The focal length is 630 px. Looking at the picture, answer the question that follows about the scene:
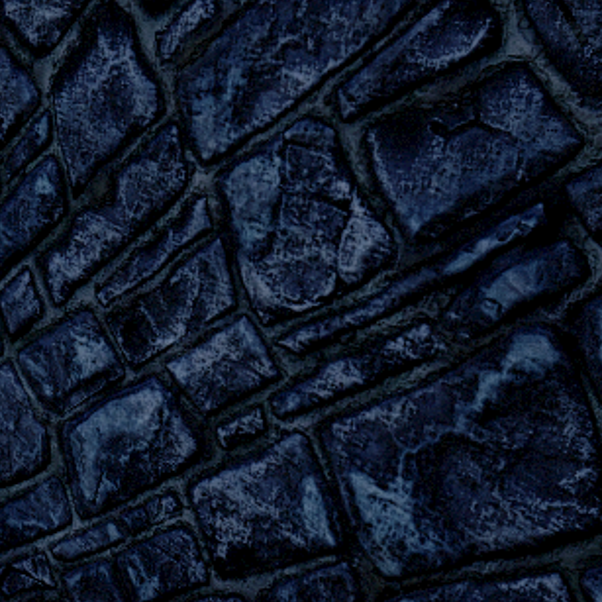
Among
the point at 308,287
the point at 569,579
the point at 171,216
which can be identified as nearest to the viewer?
the point at 569,579

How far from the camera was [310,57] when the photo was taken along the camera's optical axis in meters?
2.88

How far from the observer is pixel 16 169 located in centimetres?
390

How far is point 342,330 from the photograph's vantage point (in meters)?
2.87

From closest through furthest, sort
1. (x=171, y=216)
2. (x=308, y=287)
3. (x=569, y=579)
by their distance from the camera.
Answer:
(x=569, y=579), (x=308, y=287), (x=171, y=216)

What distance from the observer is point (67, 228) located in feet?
12.2

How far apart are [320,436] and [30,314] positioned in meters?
2.16

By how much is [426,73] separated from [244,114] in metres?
0.87

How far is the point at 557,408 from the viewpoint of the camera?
2448mm

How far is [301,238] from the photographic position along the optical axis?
2.95 metres

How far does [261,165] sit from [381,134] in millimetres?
596

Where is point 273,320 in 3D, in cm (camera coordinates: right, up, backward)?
(-14, -11, -304)

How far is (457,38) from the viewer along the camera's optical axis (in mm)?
2579

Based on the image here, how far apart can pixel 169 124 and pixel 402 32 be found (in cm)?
125

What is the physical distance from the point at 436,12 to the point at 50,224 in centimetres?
245

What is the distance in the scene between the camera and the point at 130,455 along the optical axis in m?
3.56

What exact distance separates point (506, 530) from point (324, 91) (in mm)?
2005

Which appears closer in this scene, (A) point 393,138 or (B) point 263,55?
(A) point 393,138

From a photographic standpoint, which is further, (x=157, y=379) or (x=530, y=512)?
(x=157, y=379)

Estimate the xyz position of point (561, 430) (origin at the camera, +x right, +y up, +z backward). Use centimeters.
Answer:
(98, -50, -244)

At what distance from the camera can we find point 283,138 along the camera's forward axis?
9.73 ft

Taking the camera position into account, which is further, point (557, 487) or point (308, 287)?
point (308, 287)

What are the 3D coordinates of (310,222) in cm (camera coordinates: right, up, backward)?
(3, 34, -292)
